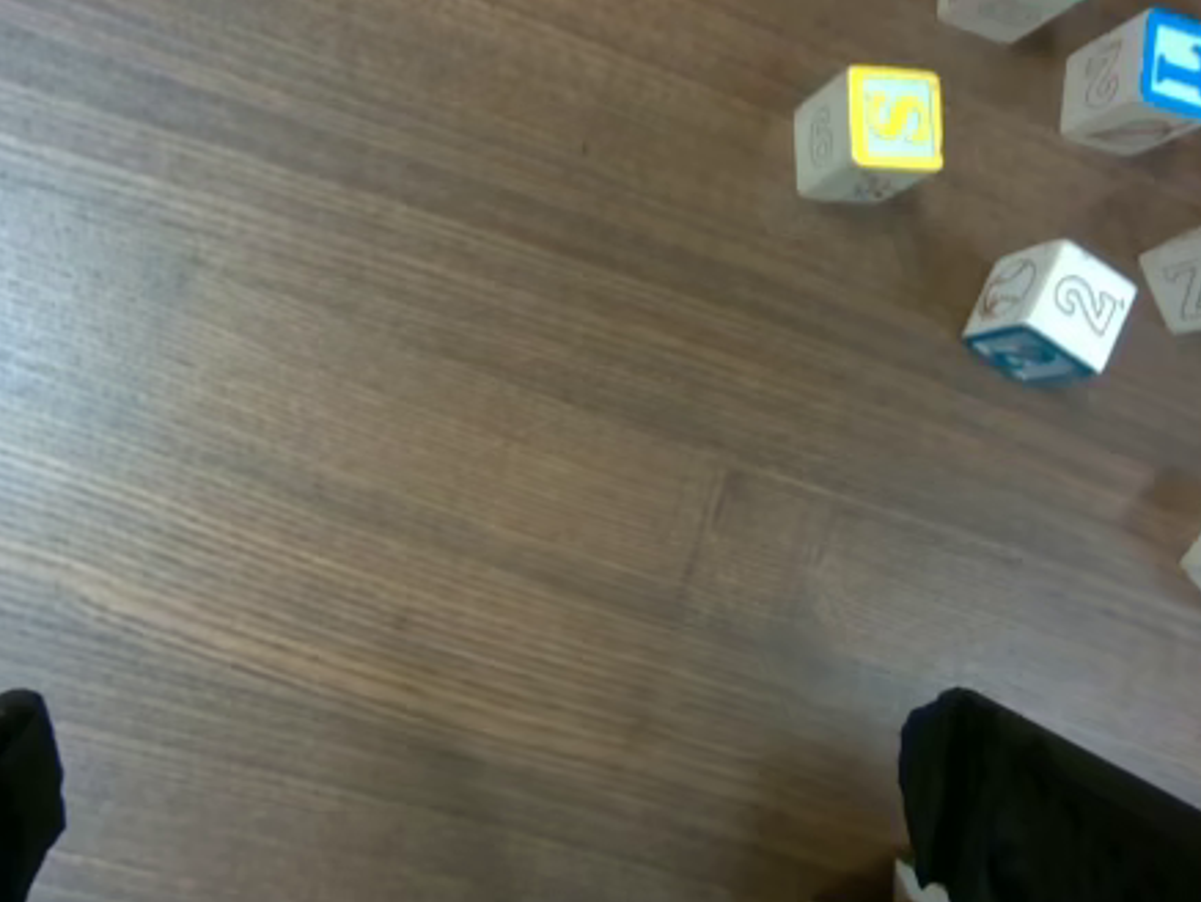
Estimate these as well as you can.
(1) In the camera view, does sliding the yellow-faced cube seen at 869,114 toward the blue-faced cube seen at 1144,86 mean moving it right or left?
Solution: right
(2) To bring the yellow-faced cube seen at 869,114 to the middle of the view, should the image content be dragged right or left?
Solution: left
